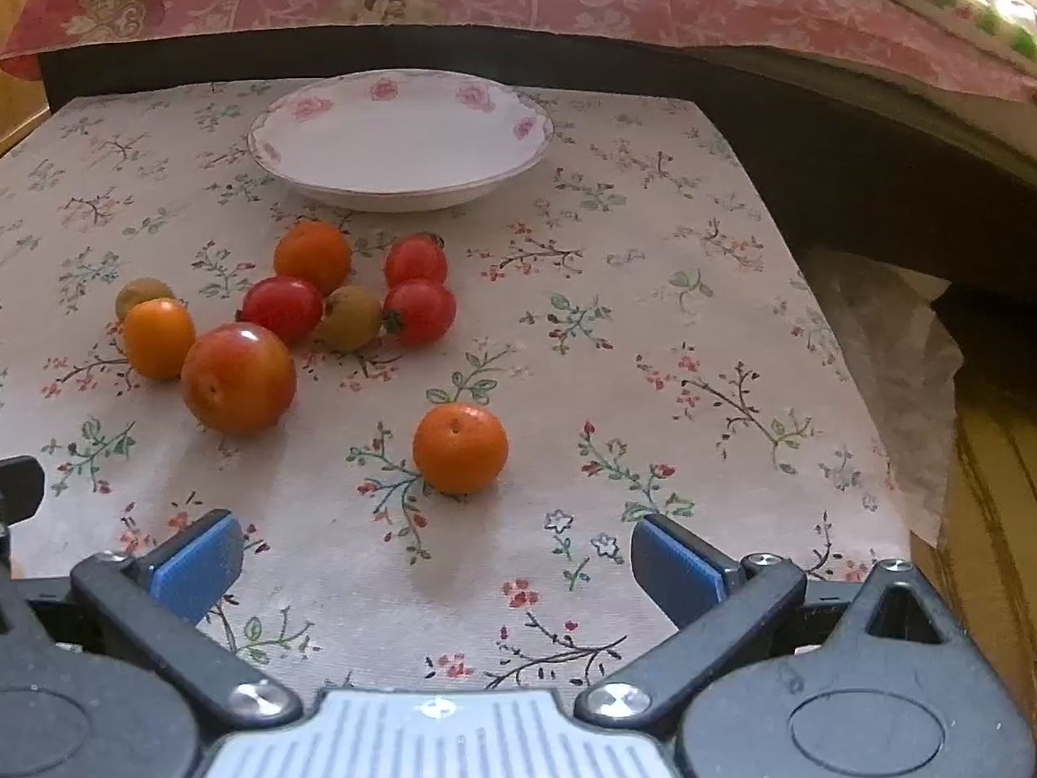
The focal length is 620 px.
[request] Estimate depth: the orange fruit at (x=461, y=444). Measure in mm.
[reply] 201 millimetres
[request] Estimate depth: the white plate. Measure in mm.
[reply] 380 millimetres
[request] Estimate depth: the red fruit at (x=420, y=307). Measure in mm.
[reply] 249 millimetres
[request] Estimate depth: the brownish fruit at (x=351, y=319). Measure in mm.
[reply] 248 millimetres
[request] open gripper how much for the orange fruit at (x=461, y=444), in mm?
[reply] 32 millimetres
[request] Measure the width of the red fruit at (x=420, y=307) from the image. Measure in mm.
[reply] 31 millimetres
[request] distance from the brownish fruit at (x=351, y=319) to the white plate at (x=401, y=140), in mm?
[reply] 187 millimetres
